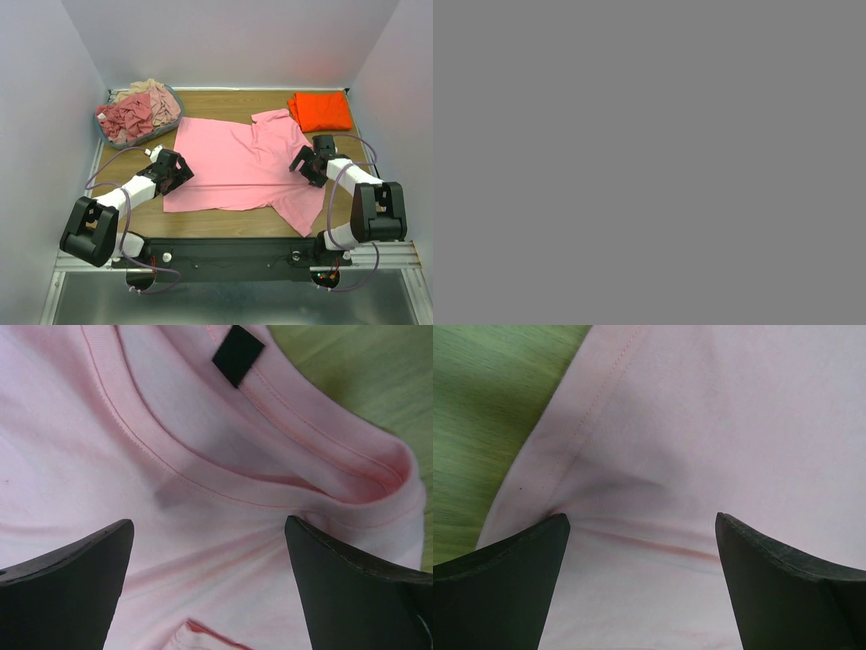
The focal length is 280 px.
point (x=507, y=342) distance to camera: 11.6 centimeters
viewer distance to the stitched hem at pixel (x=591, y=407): 13.8 centimeters
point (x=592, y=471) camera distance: 14.9 centimeters
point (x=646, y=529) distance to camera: 17.5 centimeters
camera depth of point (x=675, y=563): 19.4 centimeters
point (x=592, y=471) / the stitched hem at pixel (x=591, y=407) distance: 3.3 centimeters
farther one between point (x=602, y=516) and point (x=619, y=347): point (x=602, y=516)
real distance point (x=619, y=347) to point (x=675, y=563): 14.0 centimeters
